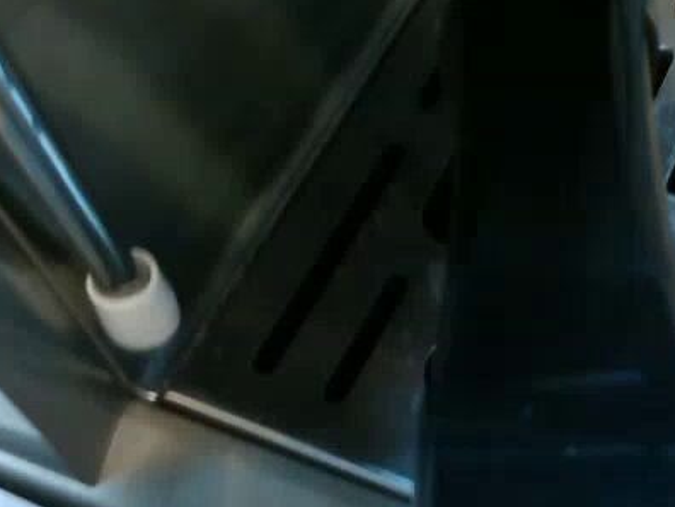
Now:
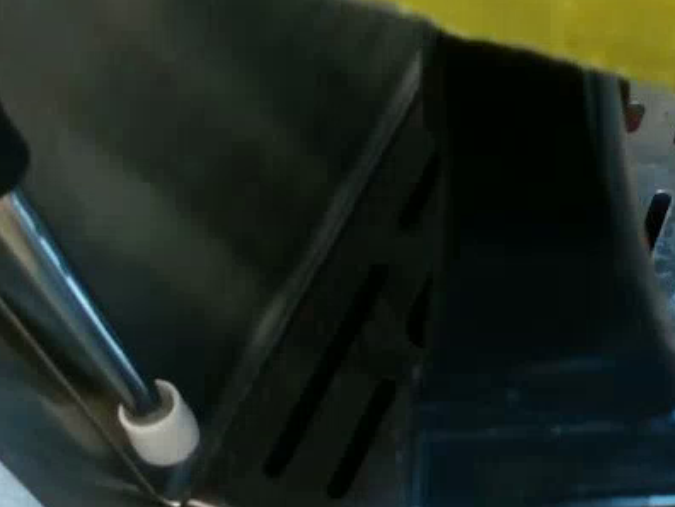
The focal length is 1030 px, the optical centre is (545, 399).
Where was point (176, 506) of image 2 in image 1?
[152, 398]
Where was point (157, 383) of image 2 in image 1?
[133, 252]
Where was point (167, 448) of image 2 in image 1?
[142, 329]
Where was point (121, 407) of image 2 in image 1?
[90, 277]
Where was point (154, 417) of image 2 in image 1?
[127, 292]
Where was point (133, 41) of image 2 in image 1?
out of view
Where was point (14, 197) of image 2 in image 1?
out of view
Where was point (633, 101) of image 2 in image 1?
out of view
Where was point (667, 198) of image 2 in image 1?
out of view
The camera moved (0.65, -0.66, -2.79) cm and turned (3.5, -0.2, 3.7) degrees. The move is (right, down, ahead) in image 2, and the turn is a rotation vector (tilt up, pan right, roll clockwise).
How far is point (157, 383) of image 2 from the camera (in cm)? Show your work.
Same point in image 1: (133, 252)
Lens distortion: small
Without the rotation = (133, 252) rotated by (-3.5, 0.2, -3.7) degrees = (133, 342)
Disparity in y = 342 - 383 = -41 px
Pixels from centre = 342 - 399 = -57 px
Depth = (focal length * move down - pixels from centre * move ahead) / disparity = (1030 * (-0.66) - (-57) * (-2.79)) / (-41) = (-679.8 - 159.03) / (-41) = -838.83 / (-41) = 20.5 cm
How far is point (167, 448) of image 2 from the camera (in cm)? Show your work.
Same point in image 1: (142, 329)
Lens distortion: small
Without the rotation = (142, 329) rotated by (-3.5, 0.2, -3.7) degrees = (145, 418)
Disparity in y = 418 - 448 = -30 px
Pixels from centre = 418 - 399 = 19 px
Depth = (focal length * move down - pixels from centre * move ahead) / disparity = (1030 * (-0.66) - 19 * (-2.79)) / (-30) = (-679.8 - (-53.01)) / (-30) = -626.79 / (-30) = 20.9 cm
